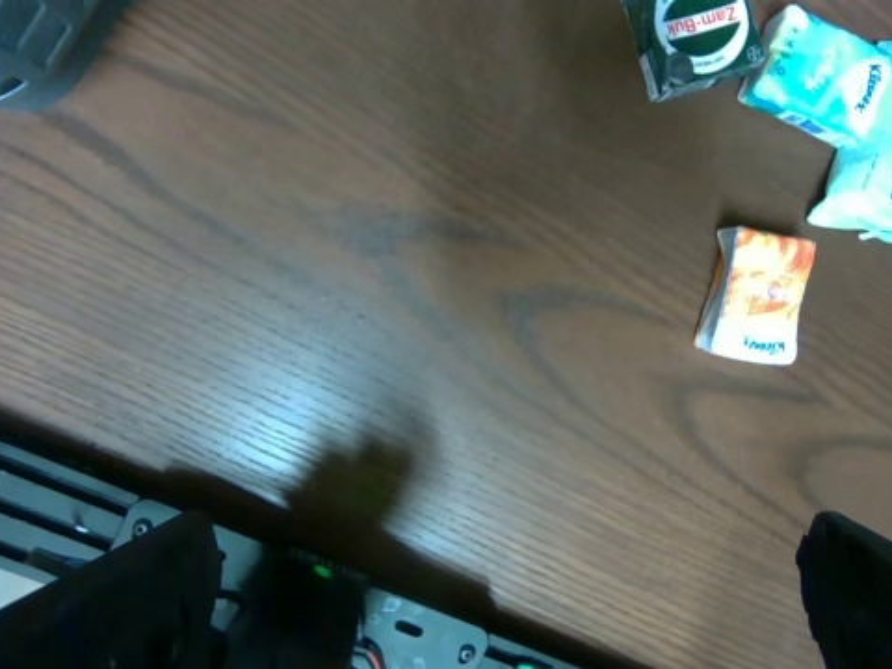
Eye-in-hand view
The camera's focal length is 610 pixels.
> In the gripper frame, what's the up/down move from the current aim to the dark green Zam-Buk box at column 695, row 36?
Up: 7.5 cm
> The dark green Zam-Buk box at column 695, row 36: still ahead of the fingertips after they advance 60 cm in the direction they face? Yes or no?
No
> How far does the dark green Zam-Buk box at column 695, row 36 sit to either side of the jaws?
Right: 10.5 cm
